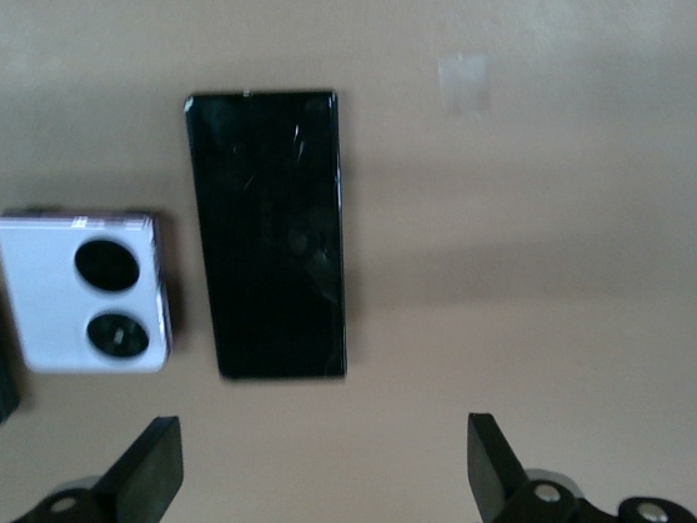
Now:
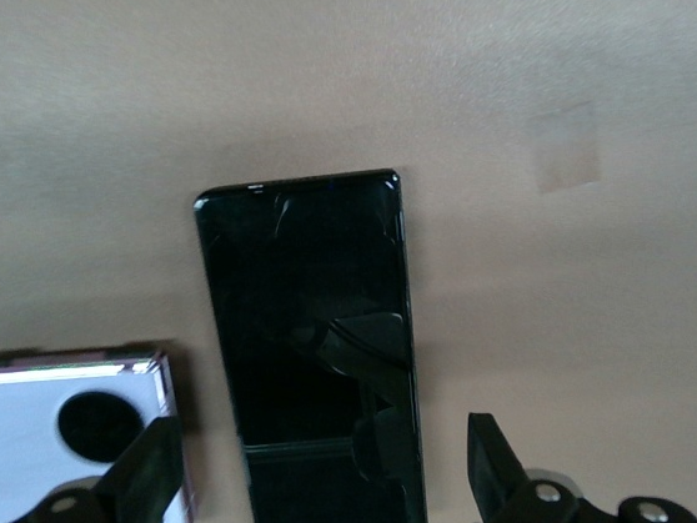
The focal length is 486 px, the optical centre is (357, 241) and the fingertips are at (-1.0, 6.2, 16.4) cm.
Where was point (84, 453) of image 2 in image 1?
[94, 284]
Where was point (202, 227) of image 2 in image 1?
[190, 120]
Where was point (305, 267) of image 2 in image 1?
[265, 159]
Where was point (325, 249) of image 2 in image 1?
[280, 146]
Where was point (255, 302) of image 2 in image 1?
[226, 181]
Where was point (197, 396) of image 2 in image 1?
[178, 250]
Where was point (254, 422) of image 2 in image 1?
[220, 276]
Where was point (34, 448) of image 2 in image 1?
[57, 278]
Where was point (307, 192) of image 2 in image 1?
[269, 101]
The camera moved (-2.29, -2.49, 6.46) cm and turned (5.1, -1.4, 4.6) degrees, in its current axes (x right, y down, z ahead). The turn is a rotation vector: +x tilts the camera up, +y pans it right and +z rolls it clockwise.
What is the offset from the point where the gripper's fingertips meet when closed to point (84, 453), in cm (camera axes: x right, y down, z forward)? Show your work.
Match in image 1: (94, 284)
Lens distortion: small
With the camera's turn undone = (94, 284) rotated by (-5.1, 1.4, -4.6) degrees = (112, 348)
Parallax in y = 348 - 453 = -105 px
Pixels from centre = 348 - 241 = 107 px
Depth = (focal length × move down - pixels from centre × move ahead) / parallax = (486 × (-2.49) - 107 × 6.46) / (-105) = (-1210.14 - 691.22) / (-105) = -1901.36 / (-105) = 18.1 cm
Right of the camera ≈ -10.3 cm
Down from the camera ≈ 8.0 cm
From the fingertips = (right, down, depth) - fingertips = (-10.3, 8.0, 18.1) - (-1.0, 6.2, 16.4) = (-9.3, 1.8, 1.7) cm
If I closed now, would that point be between the fingertips? no
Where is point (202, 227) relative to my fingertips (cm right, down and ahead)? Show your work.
Match in image 1: (190, 120)
Lens distortion: small
With the camera's turn undone = (190, 120) rotated by (-5.1, 1.4, -4.6) degrees = (199, 179)
Parallax in y = 179 - 227 = -48 px
Pixels from centre = 179 - 241 = -62 px
Depth = (focal length × move down - pixels from centre × move ahead) / parallax = (486 × (-2.49) - (-62) × 6.46) / (-48) = (-1210.14 - (-400.52)) / (-48) = -809.62 / (-48) = 16.9 cm
Right of the camera = (x - centre x) × depth / focal length = (202 - 357) × 16.9 / 486 = -5.4 cm
Down from the camera = (y - centre y) × depth / focal length = (227 - 241) × 16.9 / 486 = -0.5 cm
From the fingertips = (right, down, depth) - fingertips = (-5.4, -0.5, 16.9) - (-1.0, 6.2, 16.4) = (-4.4, -6.7, 0.5) cm
If I closed now, would that point be between the fingertips? no
